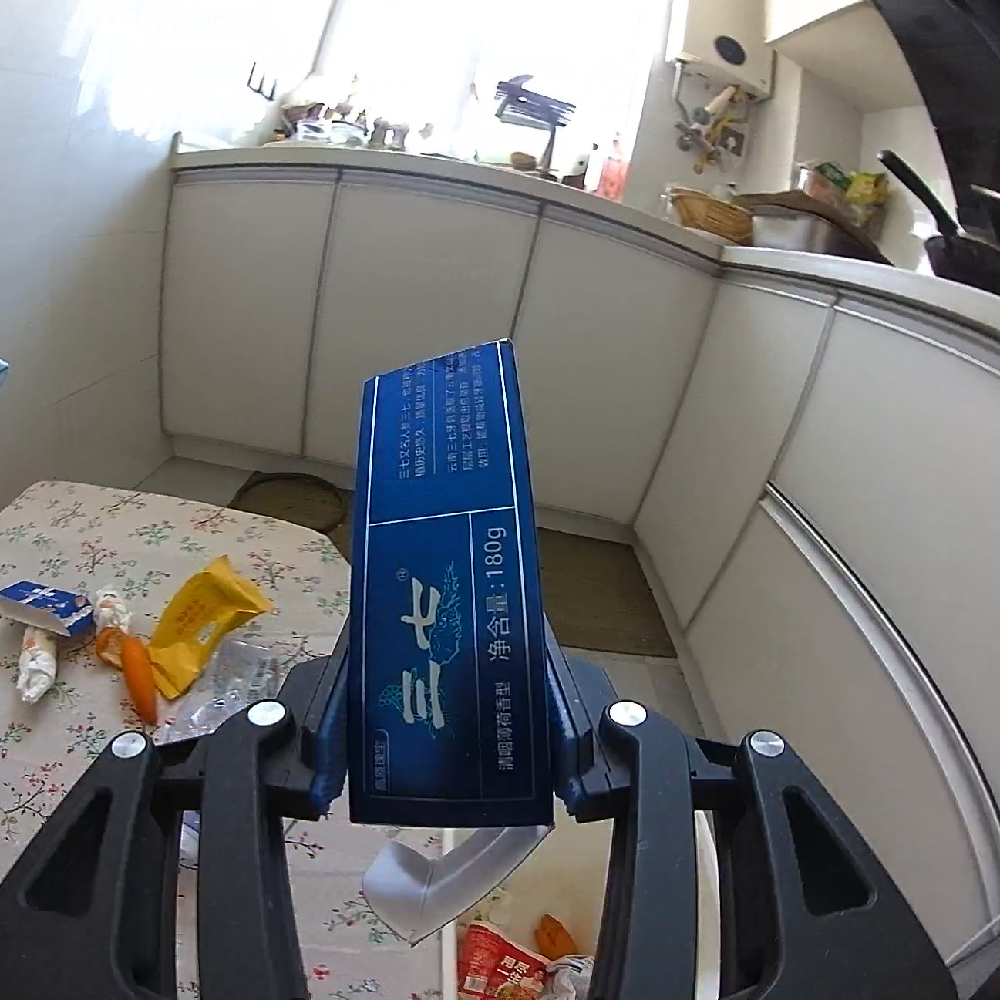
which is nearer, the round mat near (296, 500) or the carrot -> the carrot
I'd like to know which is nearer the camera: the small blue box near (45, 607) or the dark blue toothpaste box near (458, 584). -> the dark blue toothpaste box
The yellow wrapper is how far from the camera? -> 36.6 centimeters
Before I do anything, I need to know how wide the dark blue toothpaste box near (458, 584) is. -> 3.9 centimeters
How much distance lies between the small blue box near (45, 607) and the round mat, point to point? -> 77.8 centimeters
